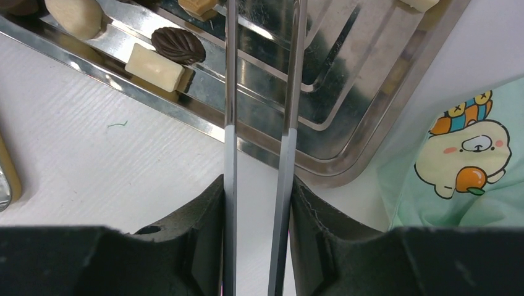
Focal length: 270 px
If air were blown at the steel tray seen at (374, 40) from the photo's middle outward, which way would the steel tray seen at (374, 40) be pushed, right or left?
Right.

Which direction, right or left, would the cream cube seen at (149, 66) travel in this view if relocated to the gripper's other side?
Right.

